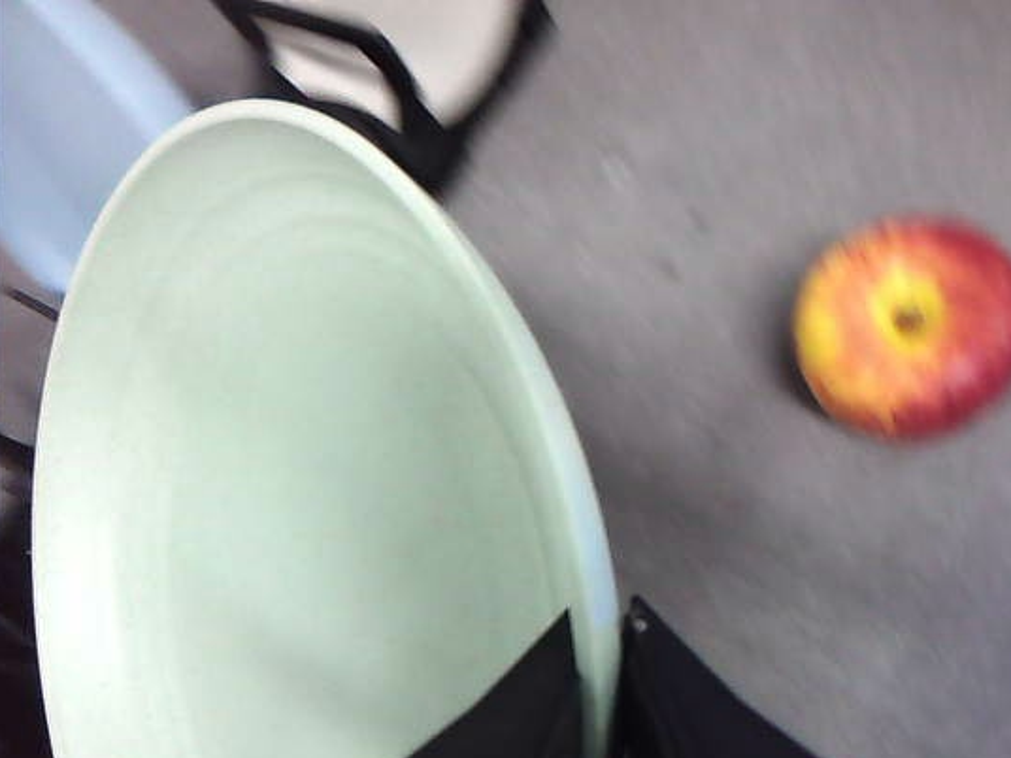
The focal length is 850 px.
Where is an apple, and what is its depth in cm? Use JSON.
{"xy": [915, 312], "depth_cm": 27.0}
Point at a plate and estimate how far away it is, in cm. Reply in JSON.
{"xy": [315, 500], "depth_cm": 19.1}
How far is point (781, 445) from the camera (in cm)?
33.2
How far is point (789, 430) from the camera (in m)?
0.333
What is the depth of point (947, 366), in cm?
26.7
